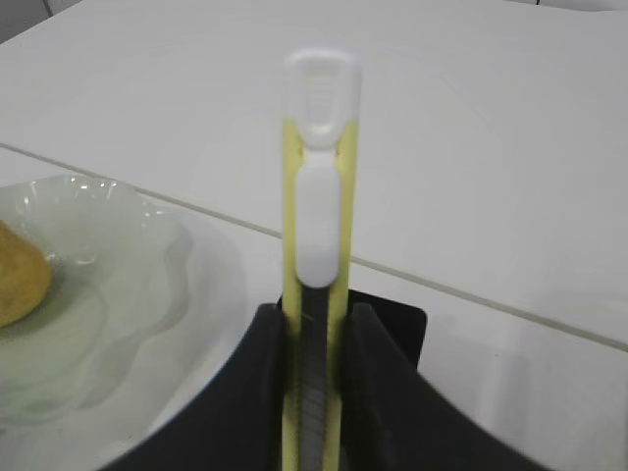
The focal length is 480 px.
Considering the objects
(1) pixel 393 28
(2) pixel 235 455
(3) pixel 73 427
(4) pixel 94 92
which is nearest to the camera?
(2) pixel 235 455

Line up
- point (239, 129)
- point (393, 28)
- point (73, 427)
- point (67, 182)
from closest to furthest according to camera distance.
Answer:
point (73, 427), point (67, 182), point (239, 129), point (393, 28)

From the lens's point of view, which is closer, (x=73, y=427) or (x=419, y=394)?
(x=419, y=394)

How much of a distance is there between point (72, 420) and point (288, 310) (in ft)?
0.91

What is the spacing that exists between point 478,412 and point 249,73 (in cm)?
48.5

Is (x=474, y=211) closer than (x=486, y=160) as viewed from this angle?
Yes

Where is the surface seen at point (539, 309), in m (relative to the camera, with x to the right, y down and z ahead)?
(0.166, 0.069, 0.361)

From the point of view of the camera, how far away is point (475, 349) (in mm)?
338

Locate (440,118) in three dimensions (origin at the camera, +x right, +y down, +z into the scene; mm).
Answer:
(139, -111, 541)

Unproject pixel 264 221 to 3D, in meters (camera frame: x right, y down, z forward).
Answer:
(-0.047, 0.004, 0.437)

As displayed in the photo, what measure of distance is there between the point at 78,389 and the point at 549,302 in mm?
341

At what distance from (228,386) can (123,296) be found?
328 millimetres

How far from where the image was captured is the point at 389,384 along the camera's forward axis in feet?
0.26

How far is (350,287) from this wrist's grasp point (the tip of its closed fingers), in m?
0.27

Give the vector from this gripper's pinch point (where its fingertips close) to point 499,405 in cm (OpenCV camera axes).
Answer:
(11.8, 9.5, 18.7)

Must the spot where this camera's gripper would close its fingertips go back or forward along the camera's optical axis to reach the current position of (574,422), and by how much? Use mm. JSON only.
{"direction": "forward", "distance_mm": 178}

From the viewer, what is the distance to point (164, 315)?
0.37 meters

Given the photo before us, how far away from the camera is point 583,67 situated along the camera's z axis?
0.61m

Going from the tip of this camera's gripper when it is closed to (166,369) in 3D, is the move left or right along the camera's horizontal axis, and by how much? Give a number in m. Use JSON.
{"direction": "left", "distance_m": 0.103}

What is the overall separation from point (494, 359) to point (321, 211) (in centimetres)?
28.2

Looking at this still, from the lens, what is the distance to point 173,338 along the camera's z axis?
354mm

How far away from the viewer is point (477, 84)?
1.925 ft

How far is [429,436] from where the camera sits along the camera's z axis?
66 mm

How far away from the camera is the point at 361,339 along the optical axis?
0.10 meters

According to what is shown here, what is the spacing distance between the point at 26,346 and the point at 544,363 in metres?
0.36

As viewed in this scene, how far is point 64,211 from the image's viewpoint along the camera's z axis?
1.320ft

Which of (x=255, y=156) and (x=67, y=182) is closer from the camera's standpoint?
(x=67, y=182)
